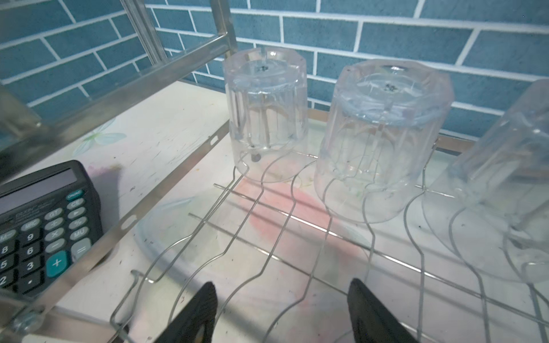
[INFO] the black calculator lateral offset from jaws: 246 mm left
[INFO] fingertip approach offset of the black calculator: 117 mm
